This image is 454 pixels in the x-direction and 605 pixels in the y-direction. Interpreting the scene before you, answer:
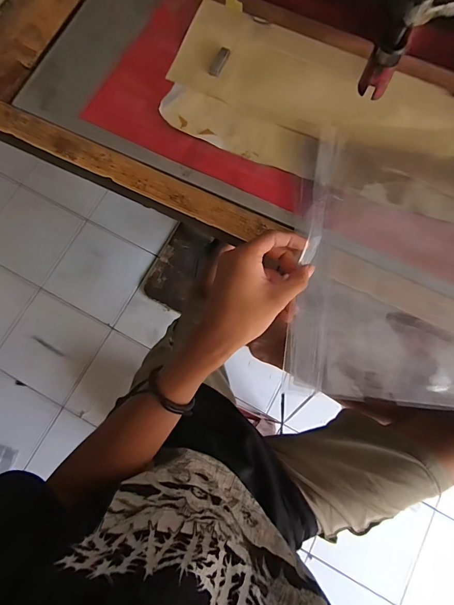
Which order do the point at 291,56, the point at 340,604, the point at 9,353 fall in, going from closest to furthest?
the point at 291,56 < the point at 340,604 < the point at 9,353

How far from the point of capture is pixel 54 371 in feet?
4.073

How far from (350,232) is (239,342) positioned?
0.176 m

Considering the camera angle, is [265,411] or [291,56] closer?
[291,56]

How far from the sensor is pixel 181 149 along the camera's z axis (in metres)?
0.404

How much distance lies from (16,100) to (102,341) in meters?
0.914

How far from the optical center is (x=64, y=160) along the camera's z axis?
41.1 centimetres

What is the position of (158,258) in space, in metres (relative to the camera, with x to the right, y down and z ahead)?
(-0.239, -0.153, 1.266)

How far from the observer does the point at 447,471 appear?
53.9 cm

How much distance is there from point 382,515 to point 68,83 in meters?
0.714

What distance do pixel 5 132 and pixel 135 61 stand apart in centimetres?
17.2

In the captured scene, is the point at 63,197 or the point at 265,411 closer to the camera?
the point at 265,411

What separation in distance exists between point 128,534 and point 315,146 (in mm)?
414

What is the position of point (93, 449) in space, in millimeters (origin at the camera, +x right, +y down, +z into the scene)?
(-135, 148, 367)

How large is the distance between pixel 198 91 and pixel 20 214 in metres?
1.195

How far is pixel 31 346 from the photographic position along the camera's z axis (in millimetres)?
1265

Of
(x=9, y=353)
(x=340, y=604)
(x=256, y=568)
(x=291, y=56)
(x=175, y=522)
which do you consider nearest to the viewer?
(x=175, y=522)

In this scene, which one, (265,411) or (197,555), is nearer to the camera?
(197,555)

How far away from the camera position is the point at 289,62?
0.433 metres

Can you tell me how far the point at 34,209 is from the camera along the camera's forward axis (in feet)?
4.448

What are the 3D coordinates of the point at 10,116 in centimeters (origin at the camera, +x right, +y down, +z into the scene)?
(-24.9, -21.3, 41.5)

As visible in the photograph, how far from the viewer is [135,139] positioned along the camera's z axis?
0.401 m

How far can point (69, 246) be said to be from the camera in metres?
1.320
